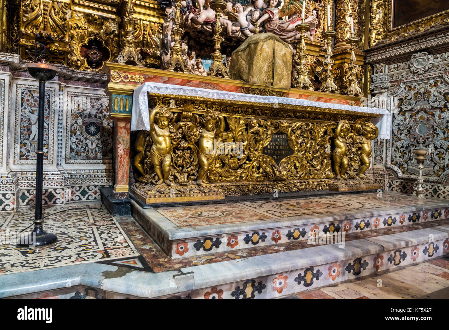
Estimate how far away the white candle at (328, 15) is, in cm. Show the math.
Endpoints: (328, 4), (328, 27)
True size ≈ 35.7 cm
Size in pixels = 27 − 4 = 23 px
Focal length ≈ 290 px
Depth = focal length × true size ÷ size in pixels = 290 × 35.7 ÷ 23 = 450.1 cm
